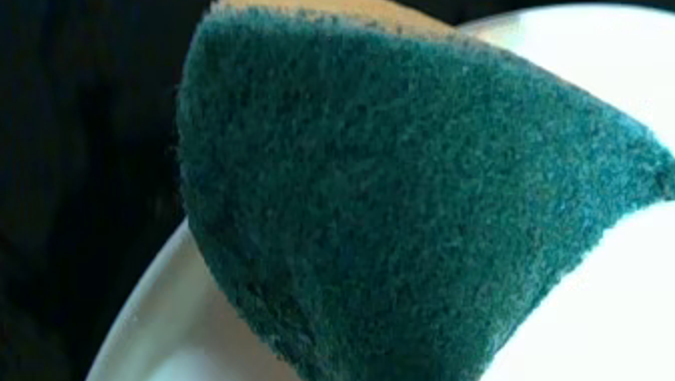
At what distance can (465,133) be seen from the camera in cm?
7.4

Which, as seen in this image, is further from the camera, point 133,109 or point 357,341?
point 133,109

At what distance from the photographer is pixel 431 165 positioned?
7.4 centimetres

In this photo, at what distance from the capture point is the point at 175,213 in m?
0.112

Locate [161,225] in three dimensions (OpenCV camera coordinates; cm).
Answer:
(-2.9, 0.6, 11.2)

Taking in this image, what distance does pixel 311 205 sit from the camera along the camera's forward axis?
0.077 metres

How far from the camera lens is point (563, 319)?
12.8cm

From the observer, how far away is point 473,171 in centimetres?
7.4

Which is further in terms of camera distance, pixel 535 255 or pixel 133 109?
pixel 133 109

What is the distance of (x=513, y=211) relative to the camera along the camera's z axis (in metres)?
0.075

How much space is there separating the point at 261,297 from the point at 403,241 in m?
0.022

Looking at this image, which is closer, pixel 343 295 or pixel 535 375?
pixel 343 295

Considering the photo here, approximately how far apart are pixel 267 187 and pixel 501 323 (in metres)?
0.033

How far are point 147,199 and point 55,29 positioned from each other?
1.18 inches

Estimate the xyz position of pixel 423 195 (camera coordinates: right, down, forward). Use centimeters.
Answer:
(1.0, 0.1, 7.4)

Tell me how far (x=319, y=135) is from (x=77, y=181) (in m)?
0.052

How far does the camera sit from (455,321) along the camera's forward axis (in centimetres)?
7.6

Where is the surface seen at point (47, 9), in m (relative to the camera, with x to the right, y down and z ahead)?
(-0.045, -0.028, 0.106)

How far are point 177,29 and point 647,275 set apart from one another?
103mm

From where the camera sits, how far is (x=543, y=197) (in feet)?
0.250
